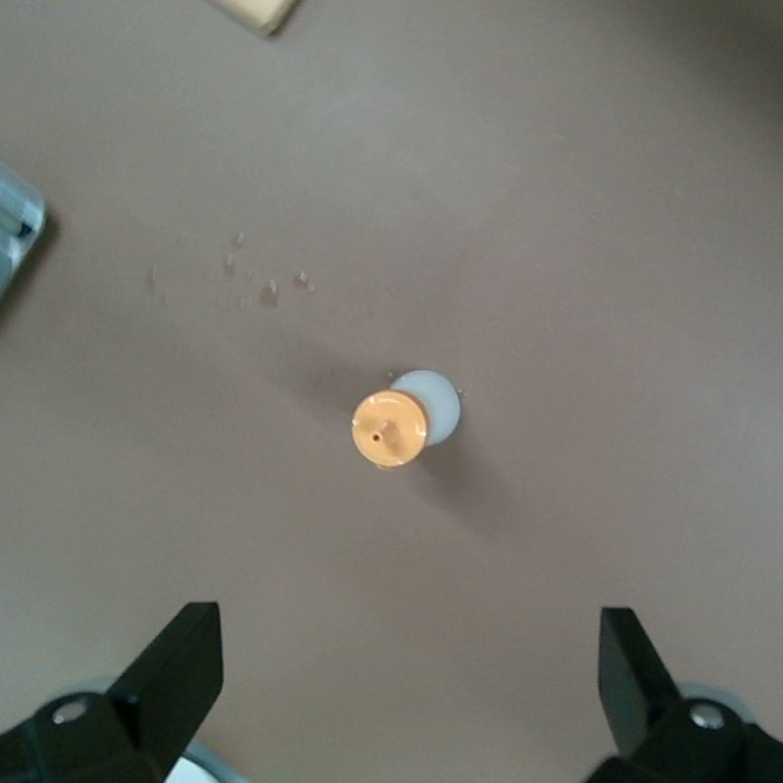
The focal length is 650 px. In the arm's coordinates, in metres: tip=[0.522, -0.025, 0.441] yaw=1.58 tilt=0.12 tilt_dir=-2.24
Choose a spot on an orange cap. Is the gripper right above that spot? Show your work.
Orange cap: at (389, 431)
Going straight down, the gripper lands at: (489, 430)
Gap right in the picture ≈ -0.062 m
Gap up in the picture ≈ 0.018 m
Picture right, in the arm's axes = (cos(yaw), sin(yaw)) = (cos(1.58), sin(1.58)) = (-0.009, 1.000)
Picture up, in the arm's axes = (-sin(yaw), cos(yaw)) = (-1.000, -0.009)
Move = gap right · picture right + gap up · picture up = -0.062 · (-0.009, 1.000) + 0.018 · (-1.000, -0.009) = (-0.017, -0.062) m
Goal = tip + move = (0.522, -0.025) + (-0.017, -0.062) = (0.505, -0.087) m
Length of the move = √((-0.017)² + (-0.062)²) = 0.064 m
Lined up (within 0.02 m)? 0.064 ≥ 0.02, so no
